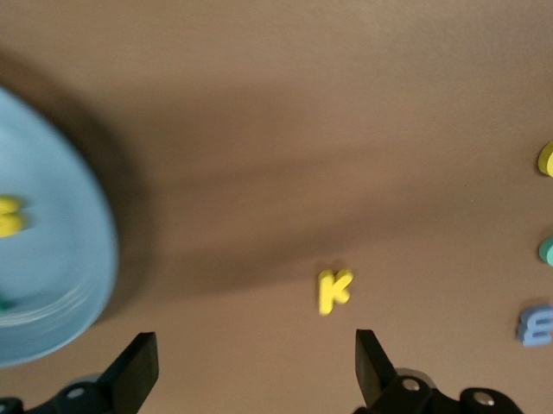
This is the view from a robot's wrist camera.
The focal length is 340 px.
Operator: Could you estimate how far the spot at pixel x=534, y=311 is from the camera, in m? Digits only.
Robot: 0.261
Operator: How much further from the camera does the spot at pixel x=449, y=379 appear to be than the blue plate at x=52, y=259, in m? Digits only.
Robot: 0.081
Operator: Estimate depth: the spot at pixel x=250, y=74. In m, please. Digits only.
Robot: 0.180
Operator: Give the 3D distance separating the blue plate at x=52, y=259 and the spot at pixel x=227, y=246. In m, please. Digits only.
Robot: 0.111
